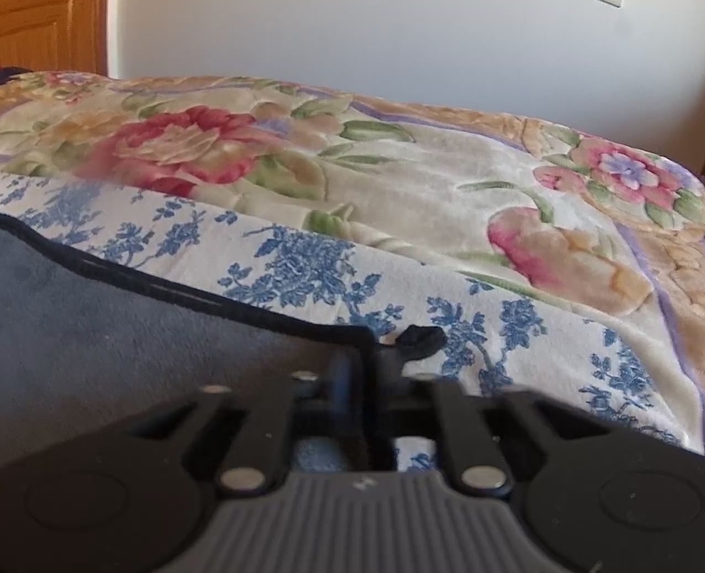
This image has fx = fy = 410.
The camera sees the spot at (284,323) at a depth of 7.1in.
The straight-line distance between the spot at (185,318) and the spot at (491,8) is 47.2in.
The difference in camera distance, the spot at (229,104) minus the spot at (377,357), is 15.3in.
Checking the spot at (522,423) against the spot at (185,318), the one with less depth is the spot at (522,423).
The spot at (491,8) sits 36.6in from the camera.
